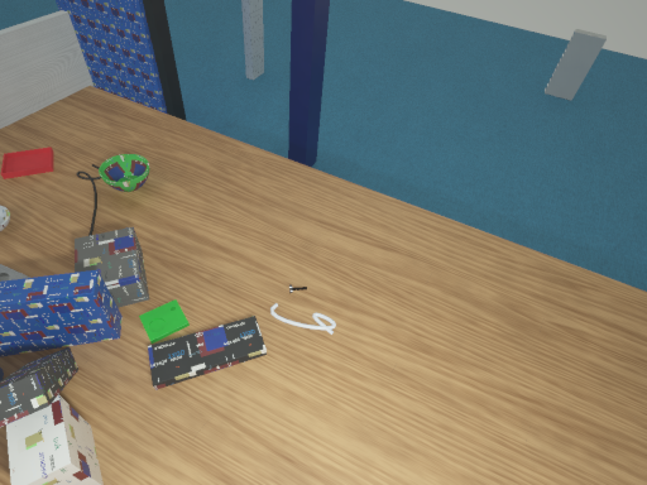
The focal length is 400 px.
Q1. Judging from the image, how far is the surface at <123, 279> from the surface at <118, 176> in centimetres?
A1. 34.0

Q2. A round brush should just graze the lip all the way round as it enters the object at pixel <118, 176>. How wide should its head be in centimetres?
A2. 9.1

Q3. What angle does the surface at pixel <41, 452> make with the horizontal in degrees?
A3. 0

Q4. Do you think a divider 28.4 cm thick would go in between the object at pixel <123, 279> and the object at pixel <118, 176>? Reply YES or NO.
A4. NO.

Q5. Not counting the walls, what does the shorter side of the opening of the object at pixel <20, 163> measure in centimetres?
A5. 7.0

